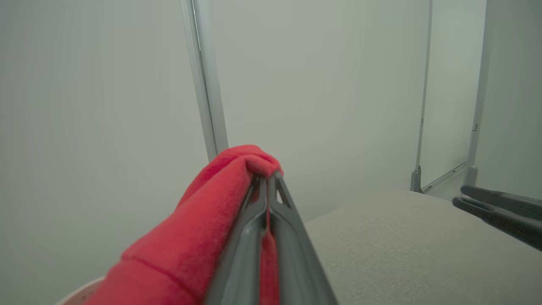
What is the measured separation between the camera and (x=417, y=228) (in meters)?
0.468

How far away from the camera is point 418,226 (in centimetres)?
47.1

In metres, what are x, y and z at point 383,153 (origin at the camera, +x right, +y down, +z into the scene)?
(0.526, -0.042, 0.966)

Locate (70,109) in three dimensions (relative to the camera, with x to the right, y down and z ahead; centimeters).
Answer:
(-46.9, -12.5, 46.4)

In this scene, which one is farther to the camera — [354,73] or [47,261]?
[354,73]

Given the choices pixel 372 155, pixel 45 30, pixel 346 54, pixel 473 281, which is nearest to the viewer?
pixel 473 281

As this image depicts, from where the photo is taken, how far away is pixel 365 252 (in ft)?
1.303

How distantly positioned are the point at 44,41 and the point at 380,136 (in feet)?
3.676

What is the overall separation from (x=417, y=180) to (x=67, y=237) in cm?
147.5

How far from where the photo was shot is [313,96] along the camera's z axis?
29.08 inches

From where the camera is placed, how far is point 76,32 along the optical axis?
1.432 feet

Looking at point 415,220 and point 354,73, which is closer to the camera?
point 415,220

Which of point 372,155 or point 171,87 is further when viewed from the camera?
point 372,155

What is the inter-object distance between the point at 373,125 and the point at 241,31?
65.4 cm

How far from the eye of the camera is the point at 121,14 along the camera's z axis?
0.466 meters

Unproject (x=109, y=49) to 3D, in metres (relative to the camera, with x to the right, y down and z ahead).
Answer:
(-0.384, -0.268, 0.472)

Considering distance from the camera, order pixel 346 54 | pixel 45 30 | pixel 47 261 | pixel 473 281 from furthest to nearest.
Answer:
pixel 346 54, pixel 47 261, pixel 45 30, pixel 473 281

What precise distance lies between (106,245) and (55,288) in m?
0.171

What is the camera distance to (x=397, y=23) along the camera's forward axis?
0.829 m

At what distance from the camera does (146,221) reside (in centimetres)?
59.0

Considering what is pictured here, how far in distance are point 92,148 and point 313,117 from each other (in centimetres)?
66.2

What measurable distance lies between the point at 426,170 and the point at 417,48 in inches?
25.14

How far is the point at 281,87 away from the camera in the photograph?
26.67 inches
